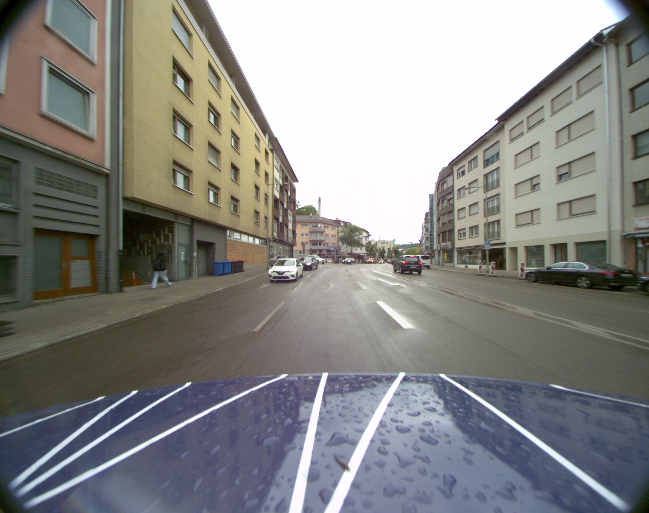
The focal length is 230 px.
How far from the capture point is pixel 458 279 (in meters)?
16.6

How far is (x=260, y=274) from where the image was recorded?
19031 millimetres

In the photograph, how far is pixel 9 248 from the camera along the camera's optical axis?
637cm

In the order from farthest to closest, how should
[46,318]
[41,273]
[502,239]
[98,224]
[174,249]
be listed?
1. [502,239]
2. [174,249]
3. [98,224]
4. [41,273]
5. [46,318]

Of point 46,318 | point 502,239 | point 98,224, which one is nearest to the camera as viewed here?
point 46,318

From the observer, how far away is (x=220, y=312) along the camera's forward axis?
712cm

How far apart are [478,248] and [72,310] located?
3496cm

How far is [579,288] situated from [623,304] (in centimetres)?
446

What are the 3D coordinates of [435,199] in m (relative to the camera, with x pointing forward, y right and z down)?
(50.43, 24.31, -13.12)

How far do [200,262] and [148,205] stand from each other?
635cm

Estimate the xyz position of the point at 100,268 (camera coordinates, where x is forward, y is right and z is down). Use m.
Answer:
(8.86, -8.76, 0.36)

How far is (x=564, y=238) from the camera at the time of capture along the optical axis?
58.8ft

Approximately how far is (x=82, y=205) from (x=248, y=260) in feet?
48.7

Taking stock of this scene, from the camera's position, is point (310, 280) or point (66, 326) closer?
point (66, 326)

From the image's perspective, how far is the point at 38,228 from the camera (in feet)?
23.0

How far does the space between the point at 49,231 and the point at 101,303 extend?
2.73 metres

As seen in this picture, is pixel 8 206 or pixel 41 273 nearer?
pixel 8 206

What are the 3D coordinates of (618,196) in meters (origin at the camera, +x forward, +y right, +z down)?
(14.61, 18.73, -3.98)

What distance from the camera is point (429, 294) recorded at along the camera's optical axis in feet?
31.6

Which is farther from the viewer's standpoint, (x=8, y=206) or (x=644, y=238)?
(x=644, y=238)

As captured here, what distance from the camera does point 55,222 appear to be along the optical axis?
24.4 feet

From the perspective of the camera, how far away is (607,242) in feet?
49.7

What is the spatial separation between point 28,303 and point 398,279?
1630cm
